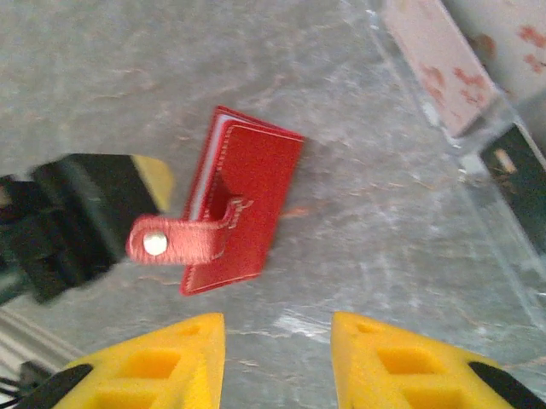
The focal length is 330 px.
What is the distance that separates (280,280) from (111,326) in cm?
21.9

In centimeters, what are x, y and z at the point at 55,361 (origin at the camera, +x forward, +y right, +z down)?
(40.7, -27.2, 19.8)

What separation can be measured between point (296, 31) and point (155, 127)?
15.4 cm

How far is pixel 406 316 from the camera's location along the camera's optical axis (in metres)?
0.200

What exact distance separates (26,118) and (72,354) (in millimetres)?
302

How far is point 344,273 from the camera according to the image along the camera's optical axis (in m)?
0.219

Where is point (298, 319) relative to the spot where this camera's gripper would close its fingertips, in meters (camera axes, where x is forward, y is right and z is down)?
(0.144, 0.015, 0.049)

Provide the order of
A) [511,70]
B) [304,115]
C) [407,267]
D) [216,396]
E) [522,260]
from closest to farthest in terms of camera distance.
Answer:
[216,396] < [511,70] < [522,260] < [407,267] < [304,115]

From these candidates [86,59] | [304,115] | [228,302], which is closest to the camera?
[304,115]

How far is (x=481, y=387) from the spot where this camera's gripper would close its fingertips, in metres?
0.051

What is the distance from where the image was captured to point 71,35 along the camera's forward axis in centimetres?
37.4

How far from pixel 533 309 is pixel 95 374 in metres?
0.199

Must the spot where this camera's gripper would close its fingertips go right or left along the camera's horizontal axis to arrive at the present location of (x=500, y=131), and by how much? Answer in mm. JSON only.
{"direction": "right", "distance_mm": 96}

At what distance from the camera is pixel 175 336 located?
76 millimetres

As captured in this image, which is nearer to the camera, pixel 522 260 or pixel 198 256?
pixel 198 256

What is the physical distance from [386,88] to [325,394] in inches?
8.14

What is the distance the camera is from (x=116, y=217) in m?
0.172

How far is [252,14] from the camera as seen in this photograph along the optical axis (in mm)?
251

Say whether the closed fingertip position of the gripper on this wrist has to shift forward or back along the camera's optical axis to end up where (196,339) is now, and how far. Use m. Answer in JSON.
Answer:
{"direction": "back", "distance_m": 0.020}

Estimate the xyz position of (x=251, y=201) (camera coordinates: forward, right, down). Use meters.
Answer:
(0.201, -0.015, 0.000)

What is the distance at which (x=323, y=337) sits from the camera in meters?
0.228

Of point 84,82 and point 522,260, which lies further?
point 84,82

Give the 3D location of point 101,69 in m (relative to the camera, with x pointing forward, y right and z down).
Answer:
(0.346, -0.182, -0.139)

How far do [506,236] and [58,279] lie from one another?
8.89 inches

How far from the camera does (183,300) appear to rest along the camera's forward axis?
294mm

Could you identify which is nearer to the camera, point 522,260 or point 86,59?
point 522,260

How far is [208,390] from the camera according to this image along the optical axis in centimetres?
7.2
